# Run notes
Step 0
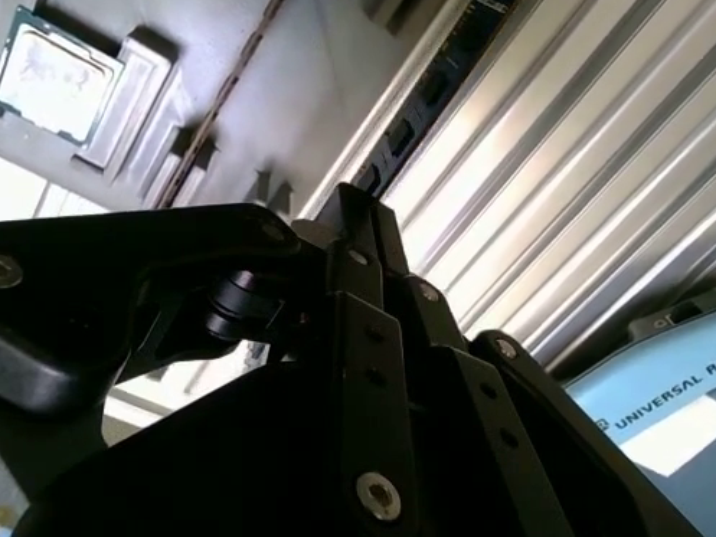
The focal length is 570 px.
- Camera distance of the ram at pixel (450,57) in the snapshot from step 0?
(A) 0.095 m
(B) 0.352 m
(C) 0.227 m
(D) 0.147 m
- D
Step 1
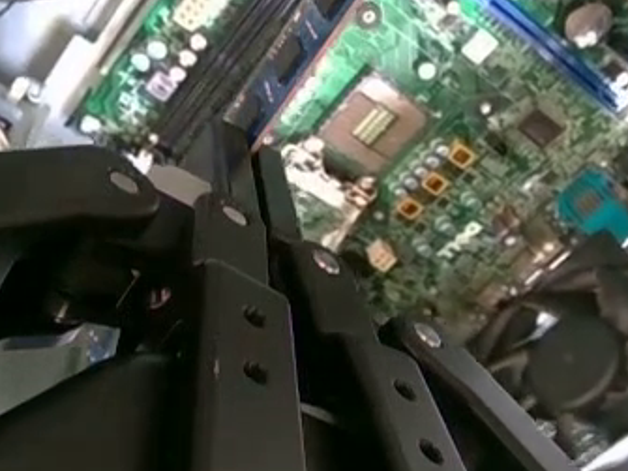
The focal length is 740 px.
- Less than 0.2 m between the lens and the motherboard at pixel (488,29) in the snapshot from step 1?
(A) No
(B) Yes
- A
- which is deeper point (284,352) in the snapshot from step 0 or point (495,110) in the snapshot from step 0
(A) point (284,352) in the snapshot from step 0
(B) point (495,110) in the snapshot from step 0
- B
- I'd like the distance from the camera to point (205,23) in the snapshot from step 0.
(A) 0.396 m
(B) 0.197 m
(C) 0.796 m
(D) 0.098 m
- B
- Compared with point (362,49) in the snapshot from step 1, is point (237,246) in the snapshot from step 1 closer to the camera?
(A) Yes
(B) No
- A
